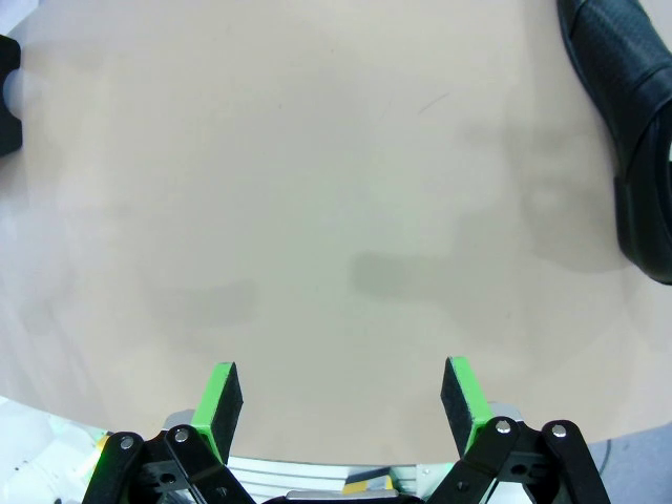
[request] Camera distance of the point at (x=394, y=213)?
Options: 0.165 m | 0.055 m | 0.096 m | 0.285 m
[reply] 0.285 m
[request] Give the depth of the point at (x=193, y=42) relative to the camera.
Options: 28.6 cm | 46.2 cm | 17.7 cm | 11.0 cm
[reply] 28.6 cm
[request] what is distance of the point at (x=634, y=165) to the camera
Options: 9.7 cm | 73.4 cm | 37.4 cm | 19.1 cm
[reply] 19.1 cm
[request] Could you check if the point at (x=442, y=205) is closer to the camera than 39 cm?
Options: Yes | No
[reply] Yes
